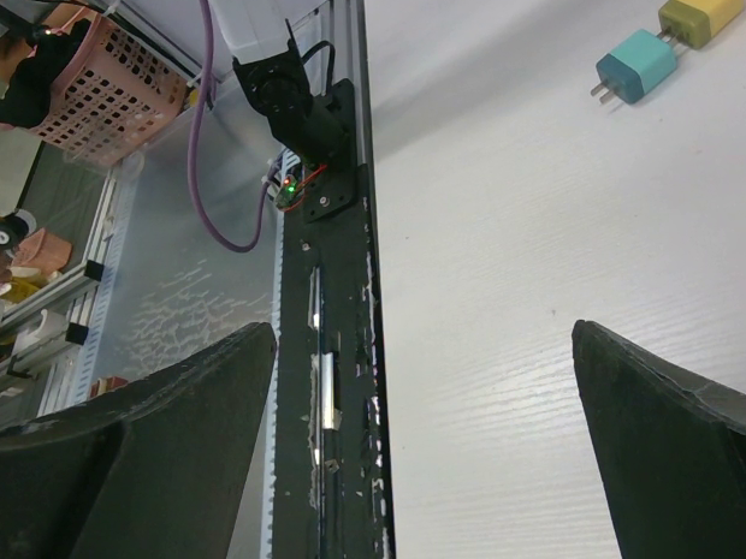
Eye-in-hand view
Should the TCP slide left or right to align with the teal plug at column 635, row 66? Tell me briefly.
Right for the teal plug at column 635, row 66.
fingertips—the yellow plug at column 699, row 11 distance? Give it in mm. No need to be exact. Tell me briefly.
Looks like 378 mm.
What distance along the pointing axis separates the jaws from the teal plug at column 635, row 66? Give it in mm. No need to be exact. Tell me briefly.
The teal plug at column 635, row 66: 292 mm.
